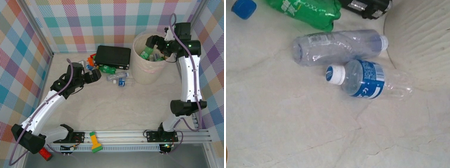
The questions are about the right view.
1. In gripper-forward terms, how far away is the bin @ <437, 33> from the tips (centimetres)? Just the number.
28.9
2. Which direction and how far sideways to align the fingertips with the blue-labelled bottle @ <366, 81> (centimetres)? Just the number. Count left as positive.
-4.3
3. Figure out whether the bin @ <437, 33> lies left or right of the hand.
right
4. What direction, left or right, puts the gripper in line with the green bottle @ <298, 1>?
left
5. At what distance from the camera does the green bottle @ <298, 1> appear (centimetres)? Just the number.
35.5
